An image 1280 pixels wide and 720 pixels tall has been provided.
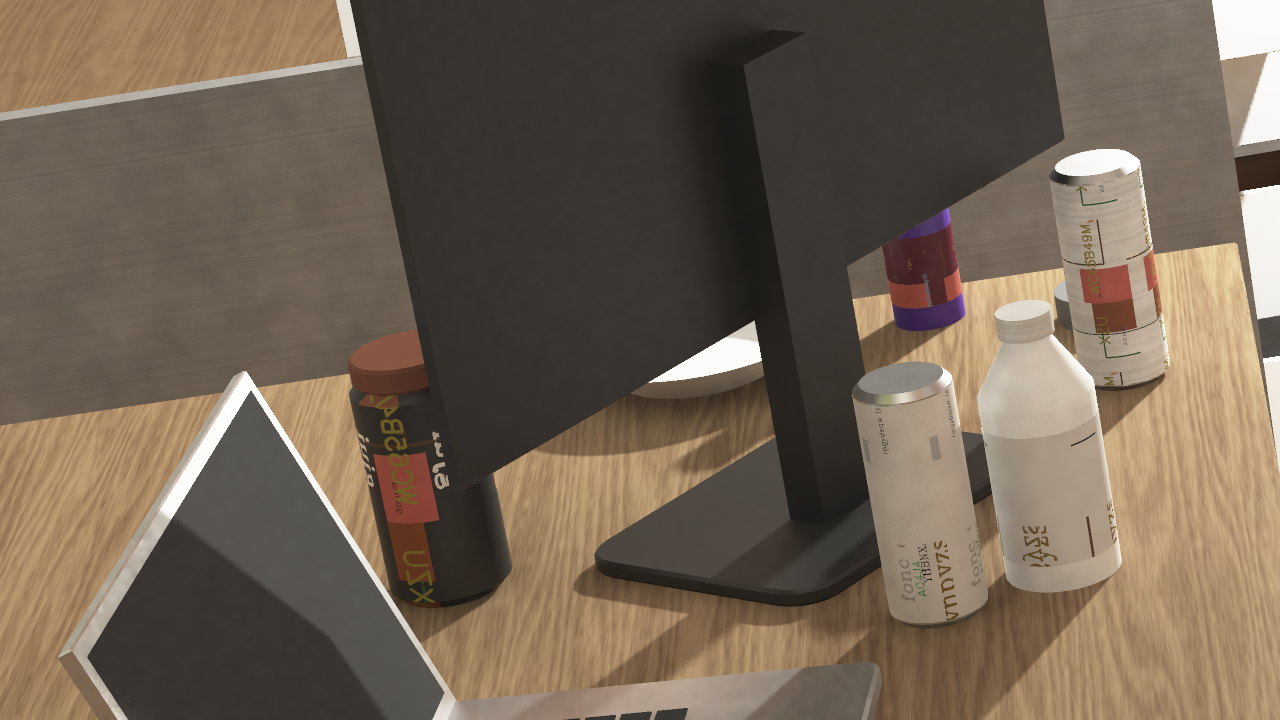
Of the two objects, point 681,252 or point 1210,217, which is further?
point 1210,217

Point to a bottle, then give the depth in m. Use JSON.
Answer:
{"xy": [1046, 458], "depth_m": 2.562}

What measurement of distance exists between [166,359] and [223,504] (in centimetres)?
100.6

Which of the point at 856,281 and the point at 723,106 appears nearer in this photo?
the point at 723,106

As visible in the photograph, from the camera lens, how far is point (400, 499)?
2.695m

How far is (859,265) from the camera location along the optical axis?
335.9 cm

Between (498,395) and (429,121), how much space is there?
155mm

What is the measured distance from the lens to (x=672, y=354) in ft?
8.652

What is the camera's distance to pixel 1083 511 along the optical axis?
8.453 feet

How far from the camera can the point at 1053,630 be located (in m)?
2.543

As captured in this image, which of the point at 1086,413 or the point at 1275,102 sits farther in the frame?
the point at 1275,102

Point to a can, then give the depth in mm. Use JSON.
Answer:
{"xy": [1110, 268], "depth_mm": 2816}

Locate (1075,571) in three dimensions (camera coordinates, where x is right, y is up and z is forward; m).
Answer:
(0.231, -0.112, 2.585)

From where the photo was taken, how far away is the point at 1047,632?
2.542 metres

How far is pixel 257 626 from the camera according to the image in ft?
7.828

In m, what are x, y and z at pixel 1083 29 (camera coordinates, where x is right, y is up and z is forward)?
(0.299, 0.223, 3.291)

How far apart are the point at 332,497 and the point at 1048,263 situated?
0.657 m

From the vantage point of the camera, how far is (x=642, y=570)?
8.846 feet

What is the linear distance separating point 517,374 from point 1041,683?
31.7 centimetres
